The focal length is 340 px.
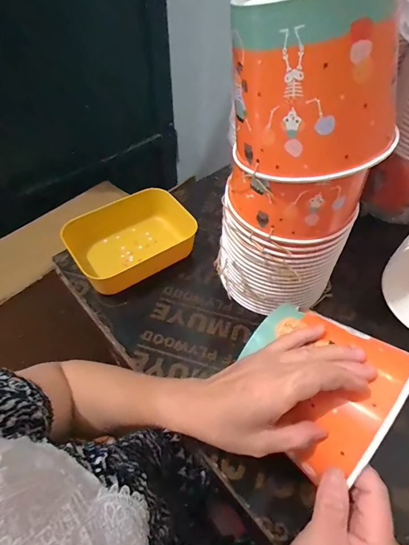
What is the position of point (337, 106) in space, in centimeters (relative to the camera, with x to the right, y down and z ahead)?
(10.8, -13.5, 27.4)

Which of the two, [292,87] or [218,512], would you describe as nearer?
[292,87]

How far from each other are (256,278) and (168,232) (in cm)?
23.5

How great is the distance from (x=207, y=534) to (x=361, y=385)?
0.429 m

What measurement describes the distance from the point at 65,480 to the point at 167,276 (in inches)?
13.36

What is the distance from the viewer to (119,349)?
480 mm

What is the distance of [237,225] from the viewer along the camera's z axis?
0.417m

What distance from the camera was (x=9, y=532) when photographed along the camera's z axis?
0.667 feet

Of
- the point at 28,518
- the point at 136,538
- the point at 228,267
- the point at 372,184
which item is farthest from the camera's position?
the point at 372,184

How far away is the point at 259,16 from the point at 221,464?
43.4 centimetres

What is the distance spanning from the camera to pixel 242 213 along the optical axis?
1.323ft

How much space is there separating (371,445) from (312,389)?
6.9cm

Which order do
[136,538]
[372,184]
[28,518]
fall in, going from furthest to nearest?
[372,184], [136,538], [28,518]

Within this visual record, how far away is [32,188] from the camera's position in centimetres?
107.8

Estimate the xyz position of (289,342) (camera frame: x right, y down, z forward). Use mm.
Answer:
(79, 65, 313)

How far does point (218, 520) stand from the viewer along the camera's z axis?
531 millimetres

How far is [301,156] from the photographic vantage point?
0.304 meters

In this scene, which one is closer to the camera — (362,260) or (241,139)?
(241,139)

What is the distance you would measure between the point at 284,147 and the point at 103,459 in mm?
327

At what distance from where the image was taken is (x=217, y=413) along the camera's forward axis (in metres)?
0.275

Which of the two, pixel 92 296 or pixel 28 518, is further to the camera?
pixel 92 296

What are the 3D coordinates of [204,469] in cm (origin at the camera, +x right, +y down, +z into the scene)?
(0.0, 32.7, 56.1)

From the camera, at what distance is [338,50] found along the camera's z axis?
24.9 centimetres
